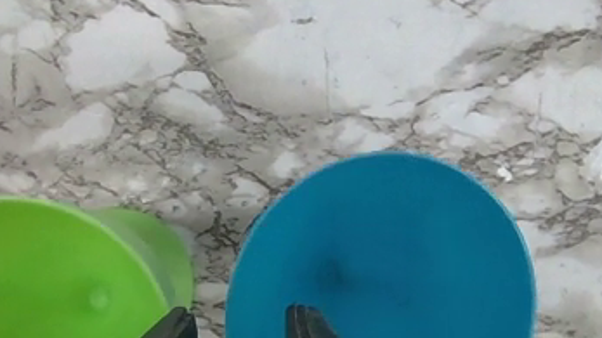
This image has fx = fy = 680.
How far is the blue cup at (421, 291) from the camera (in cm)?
17.8
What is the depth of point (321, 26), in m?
0.337
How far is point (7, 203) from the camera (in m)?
0.170
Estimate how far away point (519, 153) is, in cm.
34.6
